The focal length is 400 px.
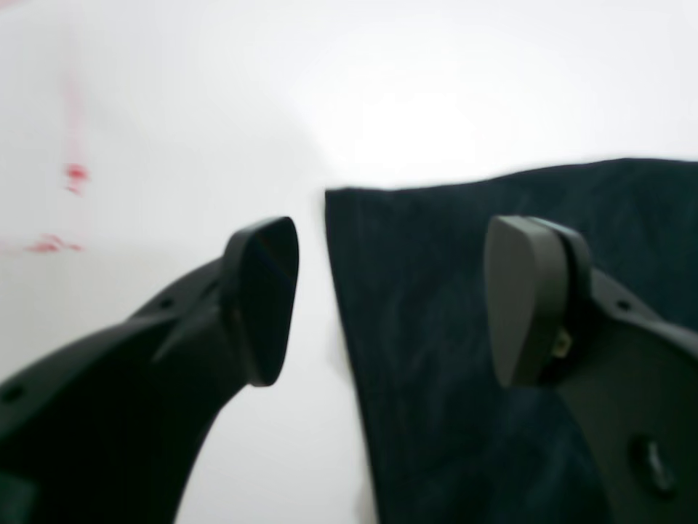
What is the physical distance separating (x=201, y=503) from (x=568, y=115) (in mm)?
275

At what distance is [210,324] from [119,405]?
20 millimetres

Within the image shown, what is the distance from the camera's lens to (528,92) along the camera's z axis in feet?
0.68

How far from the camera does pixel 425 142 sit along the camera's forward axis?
209 mm

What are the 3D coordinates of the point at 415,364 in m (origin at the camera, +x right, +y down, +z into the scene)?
(0.035, 0.053, 0.199)

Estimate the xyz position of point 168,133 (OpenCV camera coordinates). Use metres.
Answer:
(-0.093, -0.067, 0.221)

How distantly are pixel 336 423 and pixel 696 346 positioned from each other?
171 mm

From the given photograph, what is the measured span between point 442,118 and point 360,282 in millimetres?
98

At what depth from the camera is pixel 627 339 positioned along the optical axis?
6.4 centimetres

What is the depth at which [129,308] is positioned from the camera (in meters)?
0.21

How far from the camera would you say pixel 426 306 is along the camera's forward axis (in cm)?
20.2

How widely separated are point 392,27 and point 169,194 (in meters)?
0.15

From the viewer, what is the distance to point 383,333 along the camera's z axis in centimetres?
20.2

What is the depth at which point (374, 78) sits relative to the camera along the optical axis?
0.21 metres

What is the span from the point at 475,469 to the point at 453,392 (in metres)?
0.04

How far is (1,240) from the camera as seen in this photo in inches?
8.76

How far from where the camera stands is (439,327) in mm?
201

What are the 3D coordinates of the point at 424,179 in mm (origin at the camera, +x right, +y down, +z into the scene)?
(41, -44, 207)
